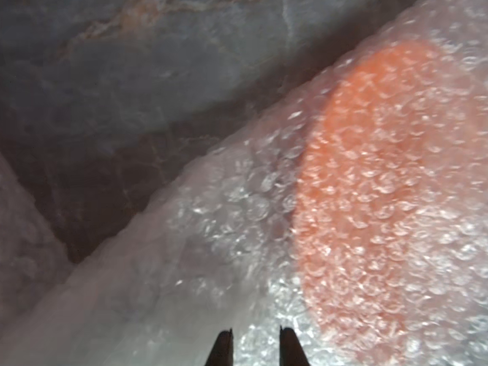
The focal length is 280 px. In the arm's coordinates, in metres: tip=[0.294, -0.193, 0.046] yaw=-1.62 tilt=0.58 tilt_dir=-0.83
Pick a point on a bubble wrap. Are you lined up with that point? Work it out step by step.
Bubble wrap: at (371, 222)
Where the gripper would land: (239, 317)
Offset right in the picture: about 0.053 m
Offset up in the picture: about 0.034 m
Picture right, in the arm's axes = (cos(yaw), sin(yaw)) = (cos(-1.62), sin(-1.62)) = (-0.049, -0.999)
Picture up, in the arm's axes = (-sin(yaw), cos(yaw)) = (0.999, -0.049)
Move = offset right * picture right + offset up * picture up = 0.053 * (-0.049, -0.999) + 0.034 * (0.999, -0.049) = (0.031, -0.055) m
Goal = tip + move = (0.294, -0.193) + (0.031, -0.055) = (0.325, -0.248) m
Length of the move = sqrt(0.031^2 + (-0.055)^2) = 0.063 m
Lined up (within 0.02 m)? 0.063 >= 0.02, so no
